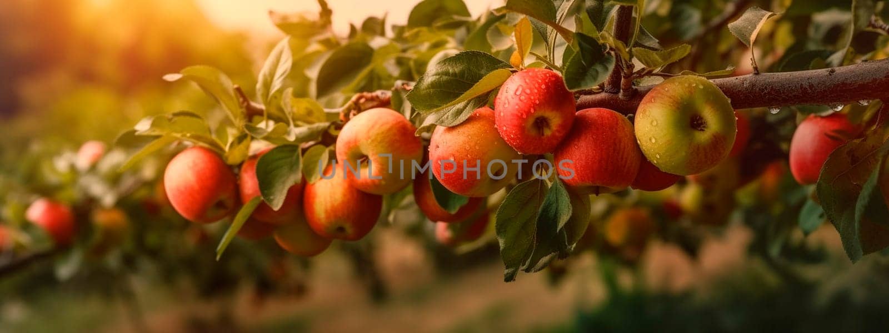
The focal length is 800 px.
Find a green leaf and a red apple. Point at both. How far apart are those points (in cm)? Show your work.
Green leaf: pixel (457, 81), depth: about 58.1 cm
Red apple: pixel (379, 150), depth: about 62.9 cm
Difference across the image: about 7.8 cm
Depth difference = 62.9 - 58.1 = 4.8 cm
Distance = sqrt(difference across the image^2 + depth difference^2) = sqrt(7.8^2 + 4.8^2) = 9.2 cm
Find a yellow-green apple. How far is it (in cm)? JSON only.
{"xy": [685, 125], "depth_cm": 53.2}
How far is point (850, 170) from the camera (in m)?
0.602
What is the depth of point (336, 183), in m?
0.687
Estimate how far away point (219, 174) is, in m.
0.717
